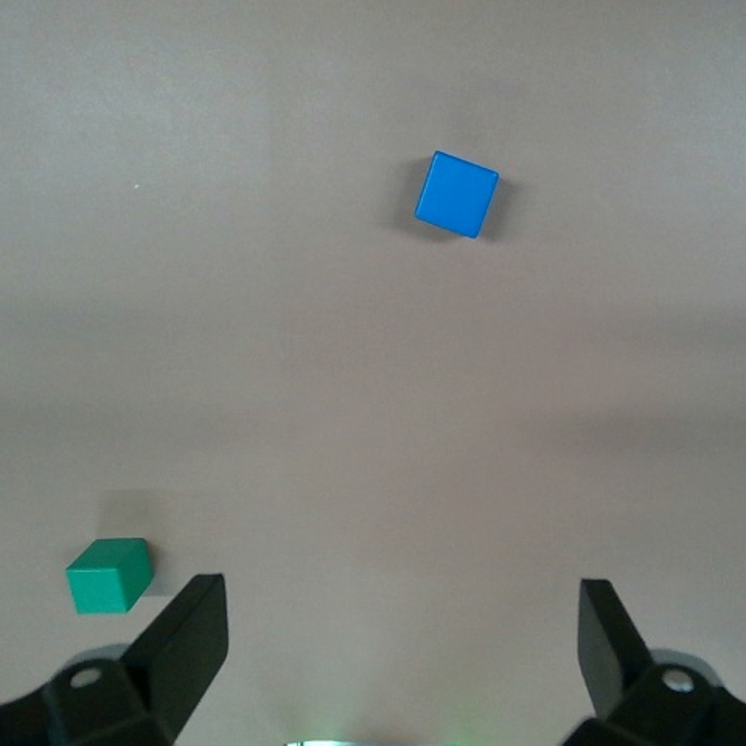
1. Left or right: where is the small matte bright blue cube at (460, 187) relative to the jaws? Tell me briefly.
Right, I think.
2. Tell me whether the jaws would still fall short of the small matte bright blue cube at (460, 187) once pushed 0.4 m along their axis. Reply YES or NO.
NO
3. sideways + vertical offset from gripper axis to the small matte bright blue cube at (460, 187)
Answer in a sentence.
Move the gripper 0.023 m right and 0.164 m up.
